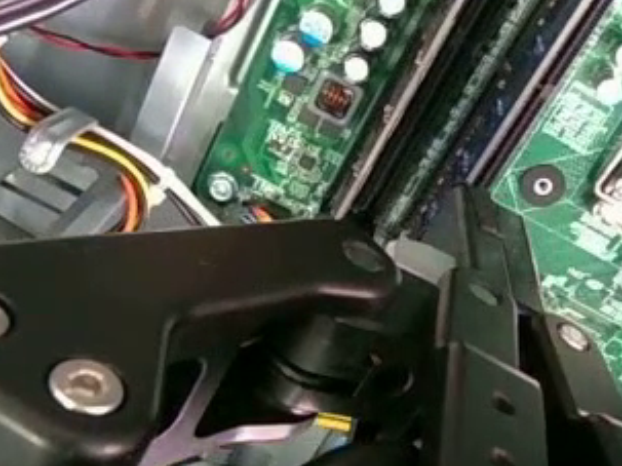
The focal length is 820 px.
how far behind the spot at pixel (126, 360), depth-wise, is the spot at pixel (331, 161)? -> Approx. 134mm
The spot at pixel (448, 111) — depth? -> Approx. 198mm
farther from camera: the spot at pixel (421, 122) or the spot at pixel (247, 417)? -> The spot at pixel (421, 122)
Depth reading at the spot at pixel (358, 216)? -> Approx. 213mm
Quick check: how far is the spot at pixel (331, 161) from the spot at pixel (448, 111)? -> Approx. 34mm
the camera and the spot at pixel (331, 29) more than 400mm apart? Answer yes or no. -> No
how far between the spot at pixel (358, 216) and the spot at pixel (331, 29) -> Approx. 48mm
